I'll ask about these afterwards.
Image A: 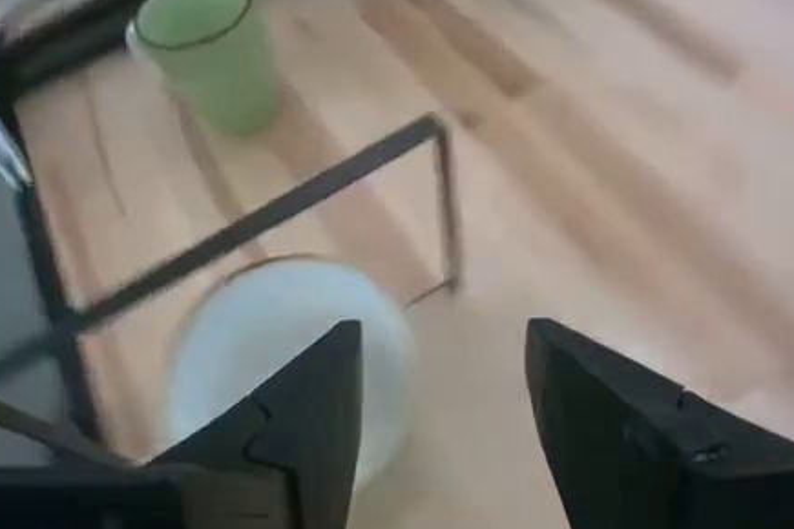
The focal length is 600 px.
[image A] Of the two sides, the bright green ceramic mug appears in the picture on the left.
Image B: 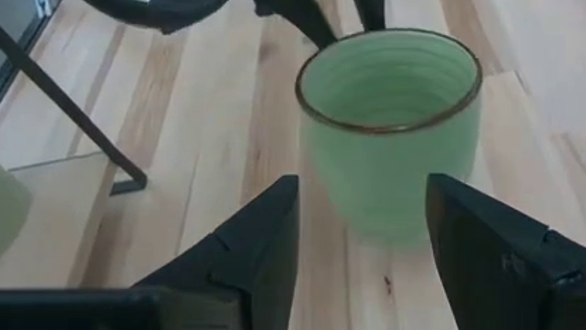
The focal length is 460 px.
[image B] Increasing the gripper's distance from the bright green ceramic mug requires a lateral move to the left.
